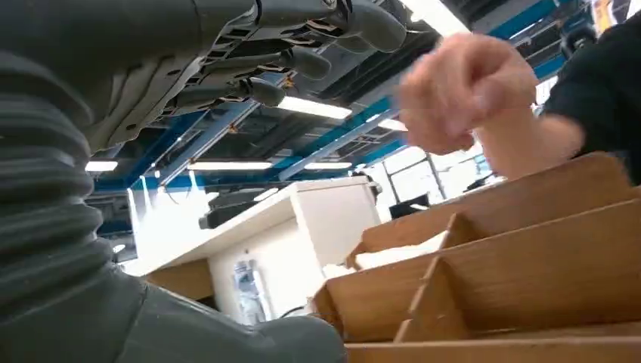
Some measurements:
Can you tell how far the point at [580, 253] is from the camera, in cm? -> Estimated at 15.8 cm.
Quick one: depth of the point at [455, 306], in cm? -> Approximately 19.6 cm.
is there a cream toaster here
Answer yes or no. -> No.
